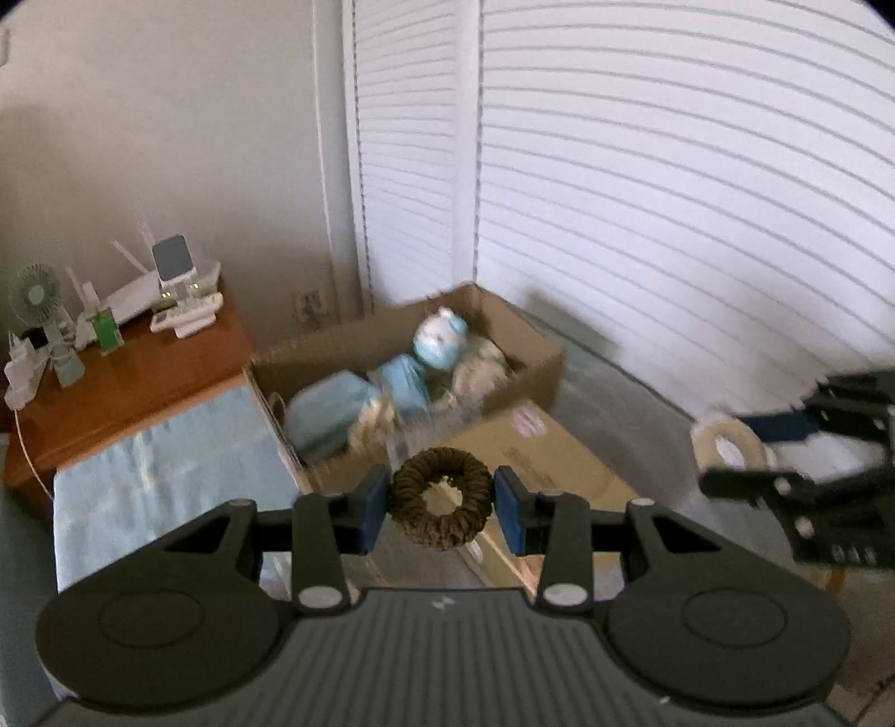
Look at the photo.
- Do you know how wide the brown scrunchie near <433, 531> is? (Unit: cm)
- 3.4 cm
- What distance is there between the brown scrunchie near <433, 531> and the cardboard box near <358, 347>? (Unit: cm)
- 25.8 cm
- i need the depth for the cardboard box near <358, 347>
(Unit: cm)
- 36.5 cm
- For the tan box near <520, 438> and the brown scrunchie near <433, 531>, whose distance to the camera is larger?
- the tan box
